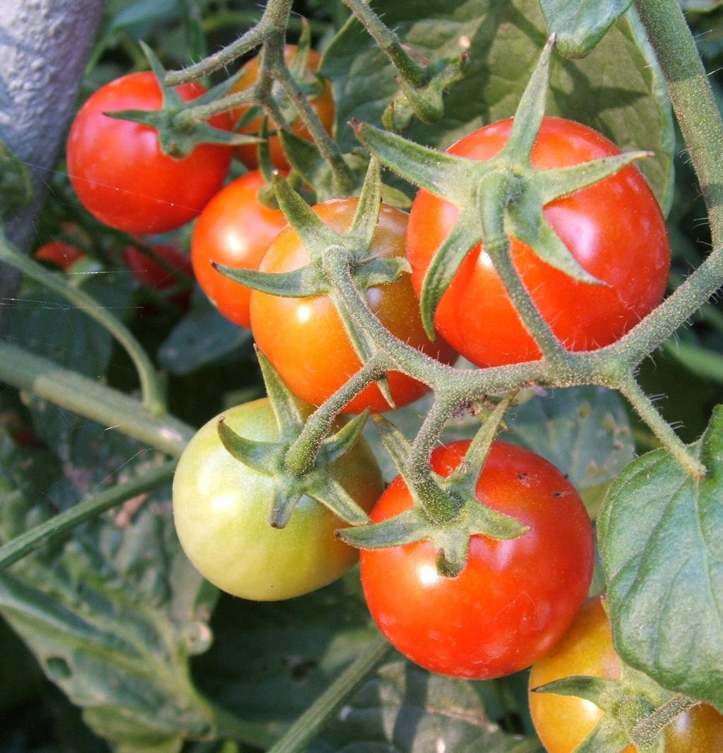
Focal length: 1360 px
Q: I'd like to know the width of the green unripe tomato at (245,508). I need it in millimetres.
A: 27 mm
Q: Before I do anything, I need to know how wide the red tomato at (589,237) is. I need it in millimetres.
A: 30 mm
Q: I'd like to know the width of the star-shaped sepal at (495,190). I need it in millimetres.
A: 27 mm
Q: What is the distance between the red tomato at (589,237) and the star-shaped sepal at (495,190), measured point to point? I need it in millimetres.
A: 13 mm
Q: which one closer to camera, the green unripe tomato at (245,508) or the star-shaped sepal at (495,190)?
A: the star-shaped sepal
